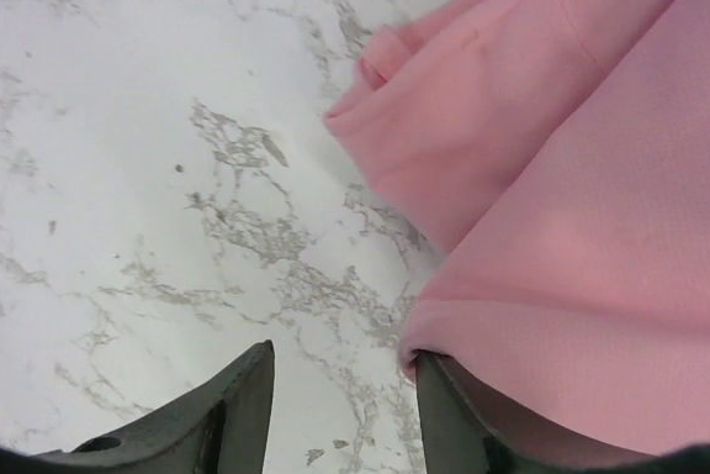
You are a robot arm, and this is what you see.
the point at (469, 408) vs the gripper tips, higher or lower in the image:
lower
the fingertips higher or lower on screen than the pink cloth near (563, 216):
lower
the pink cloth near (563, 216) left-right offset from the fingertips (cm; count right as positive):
+6.5
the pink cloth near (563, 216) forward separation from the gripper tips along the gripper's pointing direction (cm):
2.7
